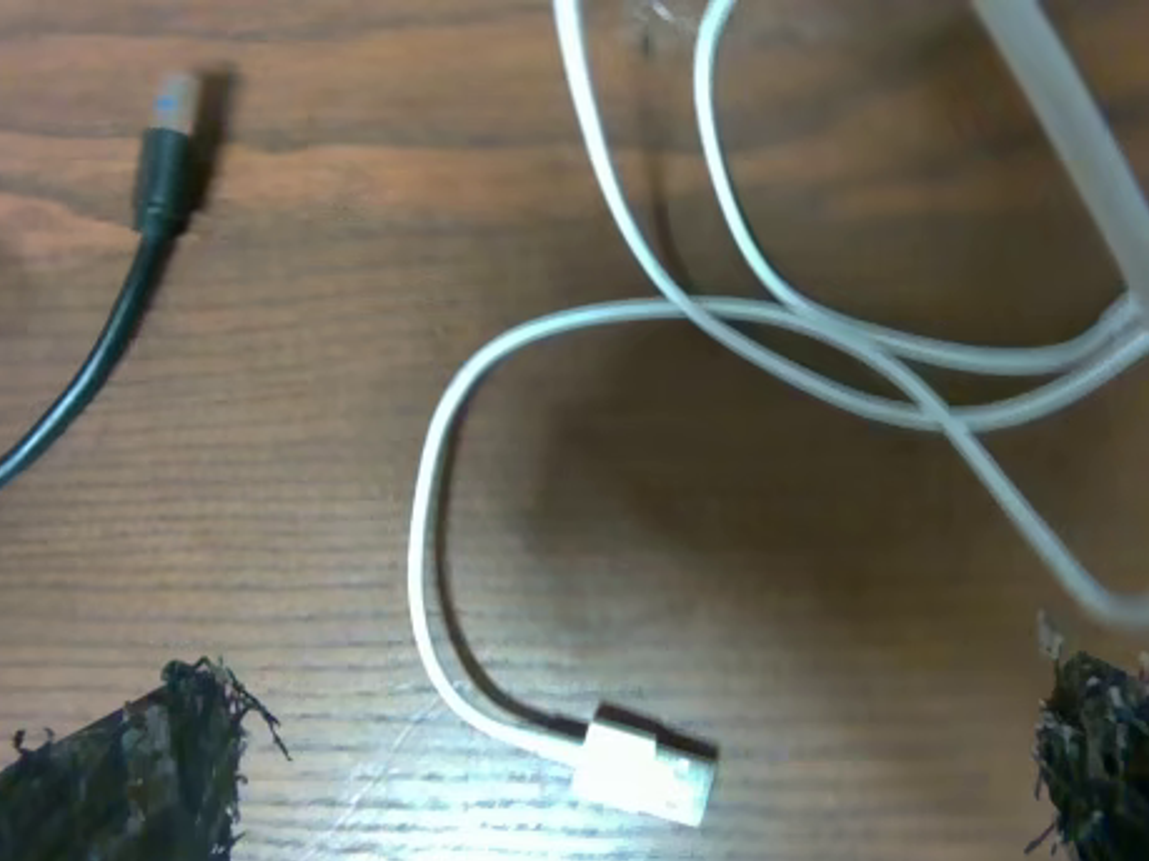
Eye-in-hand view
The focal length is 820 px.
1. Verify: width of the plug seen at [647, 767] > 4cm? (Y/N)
N
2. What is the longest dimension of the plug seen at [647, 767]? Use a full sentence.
The span of the plug seen at [647, 767] along its longest direction is 2.6cm.
